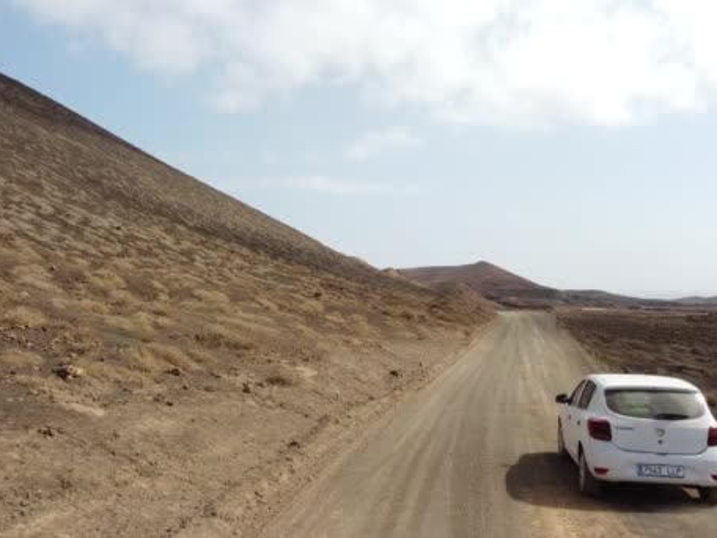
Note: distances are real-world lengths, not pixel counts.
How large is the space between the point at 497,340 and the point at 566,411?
40.7 metres

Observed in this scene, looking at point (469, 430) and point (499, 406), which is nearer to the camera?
point (469, 430)

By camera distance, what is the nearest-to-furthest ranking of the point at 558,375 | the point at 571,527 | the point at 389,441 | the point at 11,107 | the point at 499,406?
the point at 571,527 → the point at 389,441 → the point at 499,406 → the point at 558,375 → the point at 11,107

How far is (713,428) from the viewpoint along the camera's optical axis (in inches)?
449

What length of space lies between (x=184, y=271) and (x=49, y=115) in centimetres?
4518

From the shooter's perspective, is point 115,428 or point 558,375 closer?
point 115,428

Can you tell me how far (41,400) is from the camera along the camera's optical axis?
14126 millimetres

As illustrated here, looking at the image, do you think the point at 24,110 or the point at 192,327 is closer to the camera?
the point at 192,327

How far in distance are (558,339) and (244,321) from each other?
3394 centimetres

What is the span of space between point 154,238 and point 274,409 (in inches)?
1304

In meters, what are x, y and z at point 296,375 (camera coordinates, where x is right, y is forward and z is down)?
(-1.86, 23.23, 3.18)

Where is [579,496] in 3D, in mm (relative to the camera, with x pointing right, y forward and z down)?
(3409, 11904, 3506)

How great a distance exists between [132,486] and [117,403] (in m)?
4.19

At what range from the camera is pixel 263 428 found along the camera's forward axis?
55.4 ft

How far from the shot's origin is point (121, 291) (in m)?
29.2

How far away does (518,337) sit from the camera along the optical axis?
58263 millimetres

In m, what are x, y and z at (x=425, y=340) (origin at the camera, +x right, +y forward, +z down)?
(3.95, 45.70, 4.23)

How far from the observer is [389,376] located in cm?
2885

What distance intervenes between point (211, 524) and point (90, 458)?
2848 millimetres

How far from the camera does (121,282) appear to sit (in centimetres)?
3121

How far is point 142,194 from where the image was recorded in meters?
65.8

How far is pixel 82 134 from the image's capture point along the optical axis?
7841 cm

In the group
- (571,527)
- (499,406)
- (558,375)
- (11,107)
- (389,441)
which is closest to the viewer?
(571,527)
